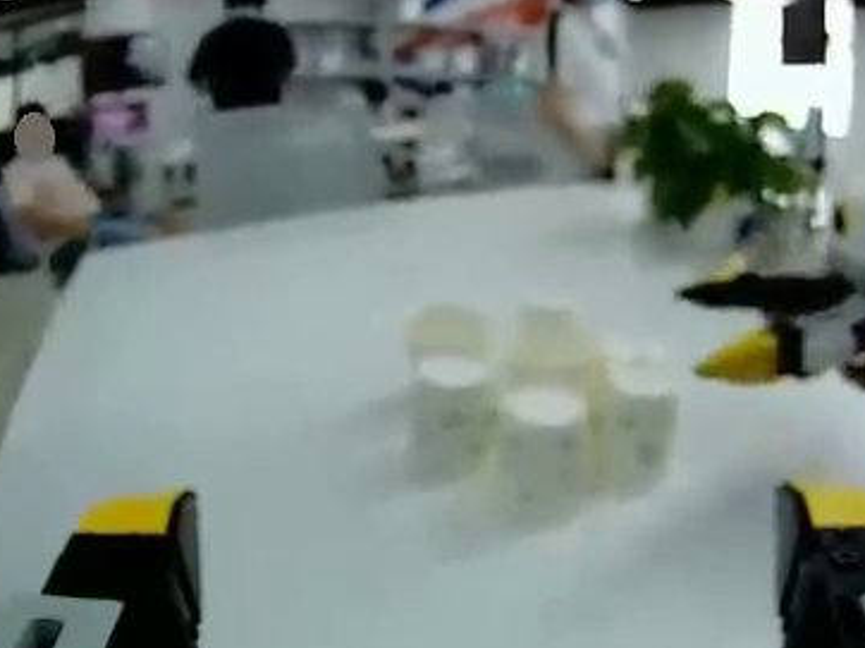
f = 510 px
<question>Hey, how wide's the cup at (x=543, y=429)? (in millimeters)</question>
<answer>58 mm</answer>
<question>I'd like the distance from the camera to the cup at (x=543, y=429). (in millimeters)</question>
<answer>294 mm</answer>
